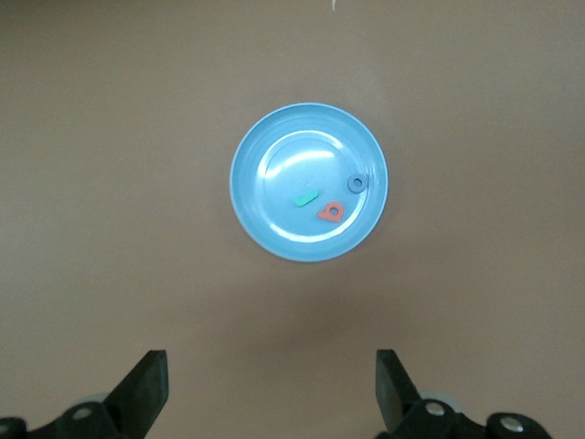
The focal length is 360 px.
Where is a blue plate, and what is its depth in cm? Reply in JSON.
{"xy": [274, 220], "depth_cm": 45.9}
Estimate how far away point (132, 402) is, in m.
0.118
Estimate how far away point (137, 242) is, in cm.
46.8
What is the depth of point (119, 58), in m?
0.454
